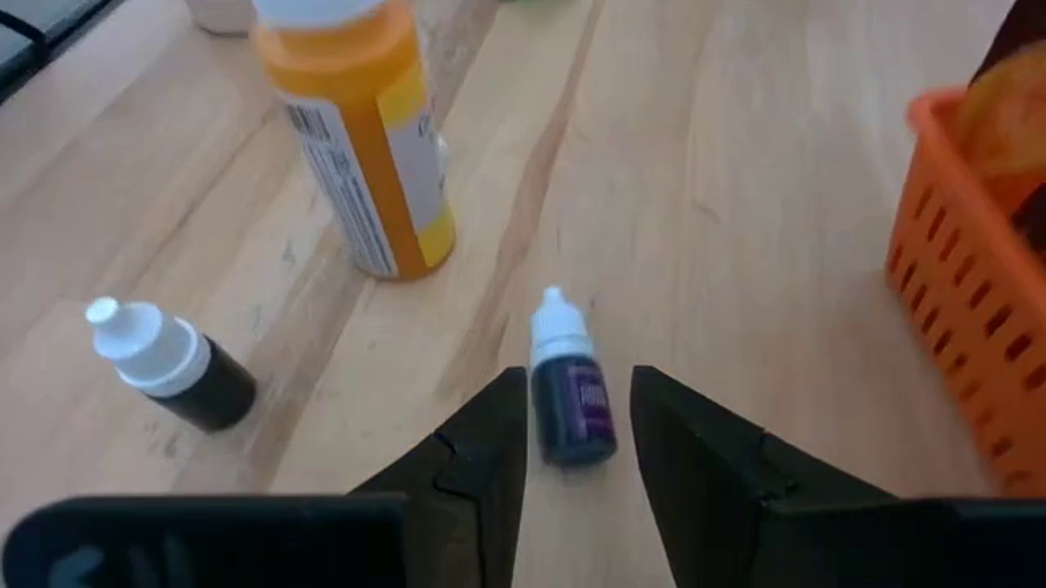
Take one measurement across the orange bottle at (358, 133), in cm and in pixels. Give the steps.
True span ≈ 3.1 cm
Endpoints: (302, 146), (430, 117)
Apparent span = √((430 - 302)² + (146 - 117)²) = 131 px
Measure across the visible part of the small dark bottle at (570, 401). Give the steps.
True span ≈ 5.2 cm
Endpoints: (552, 289), (581, 466)
Apparent span = √((581 - 552)² + (466 - 289)²) = 179 px
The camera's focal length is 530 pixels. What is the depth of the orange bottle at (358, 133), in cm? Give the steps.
Distance from the camera = focal length · true span / apparent span = 530 · 3.1 / 131 = 12.5 cm
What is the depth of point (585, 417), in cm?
12.9
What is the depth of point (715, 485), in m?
0.069
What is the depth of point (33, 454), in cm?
14.0
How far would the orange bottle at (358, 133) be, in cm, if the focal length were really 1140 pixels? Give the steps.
Distance from the camera = focal length · true span / apparent span = 1140 · 3.1 / 131 = 27.0 cm
